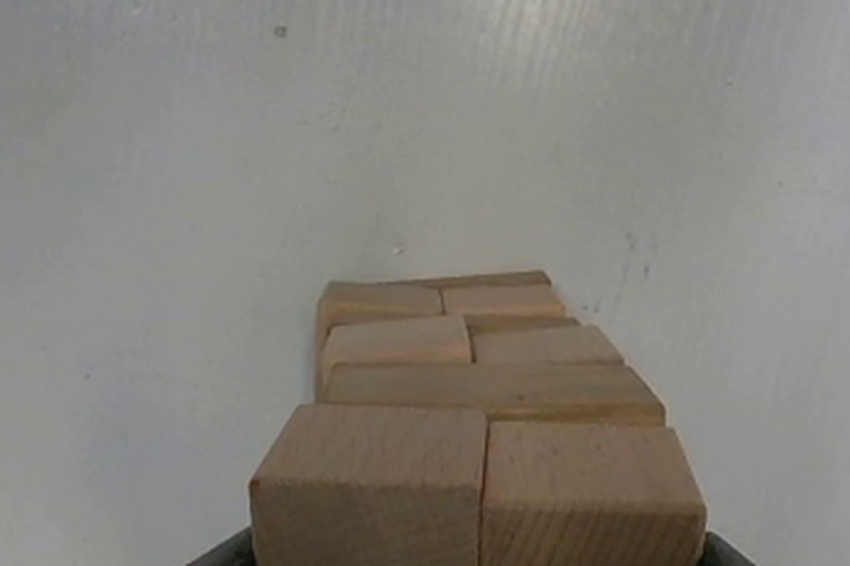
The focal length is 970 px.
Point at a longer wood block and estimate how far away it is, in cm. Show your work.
Location: (508, 393)
Edges: (327, 385), (655, 396)
Apparent span = √((655 - 327)² + (396 - 385)²) = 328 px
Physical span ≈ 5.9 cm
Depth = focal length · physical span / apparent span = 970 · 5.9 / 328 = 17.4 cm
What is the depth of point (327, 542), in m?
0.133
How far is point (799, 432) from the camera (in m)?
0.299
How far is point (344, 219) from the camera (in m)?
0.267
